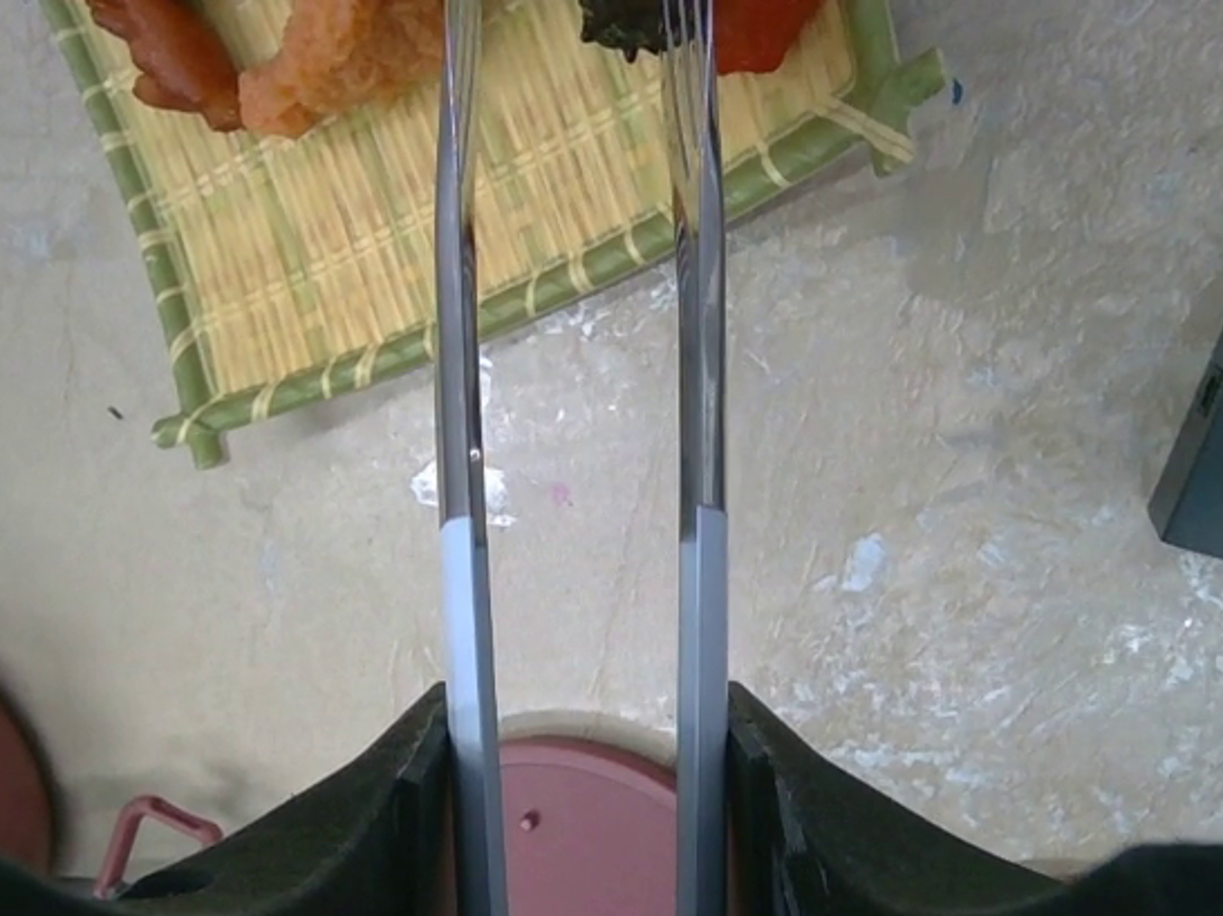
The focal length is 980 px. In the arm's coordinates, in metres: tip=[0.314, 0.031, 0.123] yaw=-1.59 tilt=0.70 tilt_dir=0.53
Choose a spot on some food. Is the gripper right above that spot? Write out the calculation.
Food: at (184, 83)
Going straight down, the gripper lands at: (768, 562)
Offset right in the picture ≈ -0.148 m
Offset up in the picture ≈ 0.119 m
Picture right, in the arm's axes = (cos(yaw), sin(yaw)) = (cos(-1.59), sin(-1.59)) = (-0.019, -1.000)
Picture up, in the arm's axes = (-sin(yaw), cos(yaw)) = (1.000, -0.019)
Move = offset right × picture right + offset up × picture up = -0.148 × (-0.019, -1.000) + 0.119 × (1.000, -0.019) = (0.122, 0.146) m
New position = tip + move = (0.314, 0.031) + (0.122, 0.146) = (0.436, 0.177) m
Length of the move = √(0.122² + 0.146²) = 0.190 m
Lined up (within 0.02 m)? 0.190 ≥ 0.02, so no
